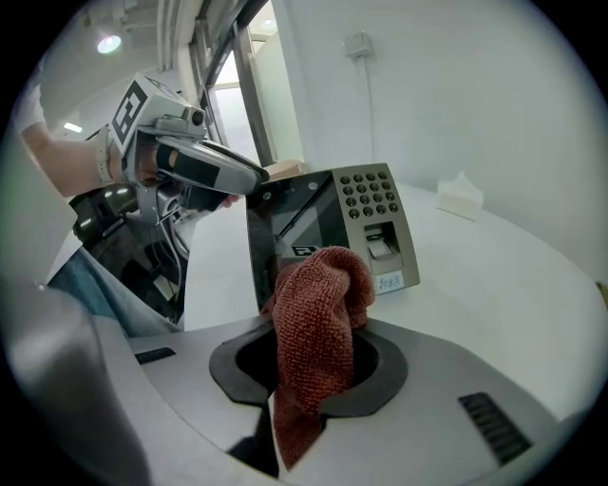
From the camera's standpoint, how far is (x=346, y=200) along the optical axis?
0.131 m

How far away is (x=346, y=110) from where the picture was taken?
17.13 inches

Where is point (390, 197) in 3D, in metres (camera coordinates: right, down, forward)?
(0.079, -0.042, 0.126)

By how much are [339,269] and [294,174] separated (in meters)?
0.698

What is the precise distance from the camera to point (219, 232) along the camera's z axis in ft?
1.174

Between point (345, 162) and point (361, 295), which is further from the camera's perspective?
point (345, 162)

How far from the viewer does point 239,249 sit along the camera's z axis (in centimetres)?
27.5

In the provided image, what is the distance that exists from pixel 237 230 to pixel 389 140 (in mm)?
560

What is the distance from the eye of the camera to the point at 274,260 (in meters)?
0.133

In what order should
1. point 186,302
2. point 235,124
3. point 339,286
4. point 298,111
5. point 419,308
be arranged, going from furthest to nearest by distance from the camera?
1. point 235,124
2. point 298,111
3. point 186,302
4. point 419,308
5. point 339,286

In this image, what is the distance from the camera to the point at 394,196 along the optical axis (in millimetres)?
125

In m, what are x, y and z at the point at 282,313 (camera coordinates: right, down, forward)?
(-0.013, 0.034, 0.063)

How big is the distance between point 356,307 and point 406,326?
96 mm

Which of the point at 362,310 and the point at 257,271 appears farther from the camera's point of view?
the point at 257,271

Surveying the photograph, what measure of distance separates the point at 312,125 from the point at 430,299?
0.769 metres

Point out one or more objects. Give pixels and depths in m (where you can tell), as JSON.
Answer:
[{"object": "rust-red cloth", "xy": [318, 305], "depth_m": 0.058}, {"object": "small folded white tissue", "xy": [459, 197]}]

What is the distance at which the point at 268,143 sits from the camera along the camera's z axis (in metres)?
1.361

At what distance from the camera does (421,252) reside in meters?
0.181
